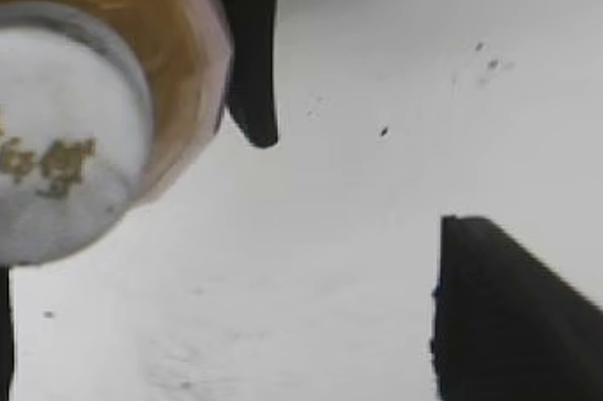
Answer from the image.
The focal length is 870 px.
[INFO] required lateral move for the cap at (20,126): left
